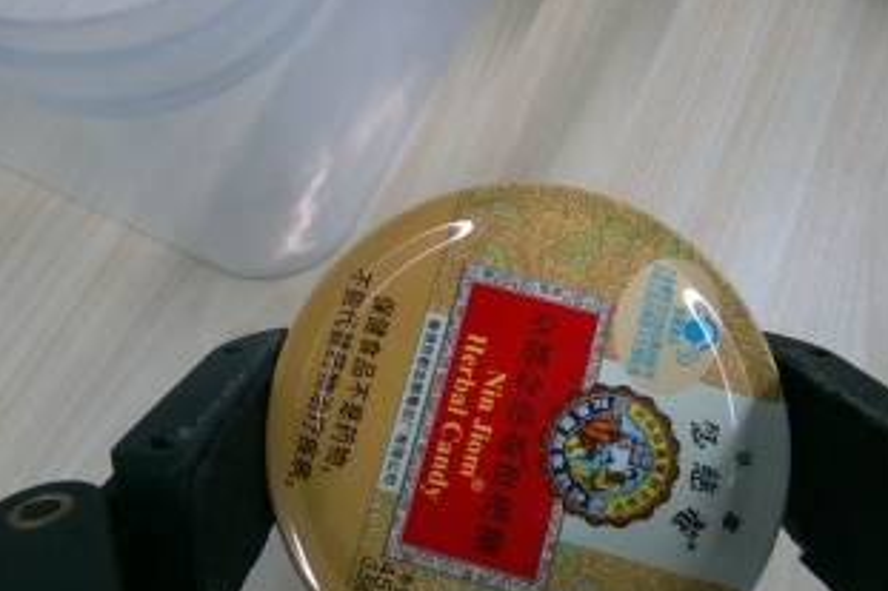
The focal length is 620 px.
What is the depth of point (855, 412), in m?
0.07
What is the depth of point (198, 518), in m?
0.07
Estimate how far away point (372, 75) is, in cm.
20.2
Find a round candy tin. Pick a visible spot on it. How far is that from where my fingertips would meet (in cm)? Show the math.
Where the fingertips would meet: pixel (512, 369), depth ≈ 11.4 cm
Round candy tin: pixel (529, 423), depth ≈ 7.6 cm
Ahead = object depth - fingertip depth = 7.6 - 11.4 = -3.8 cm
Right of the fingertips ≈ -0.1 cm
Down from the fingertips ≈ 0.4 cm
Total distance = √(ahead² + right² + down²) = √((-3.8)² + (-0.1)² + 0.4²) = 3.8 cm
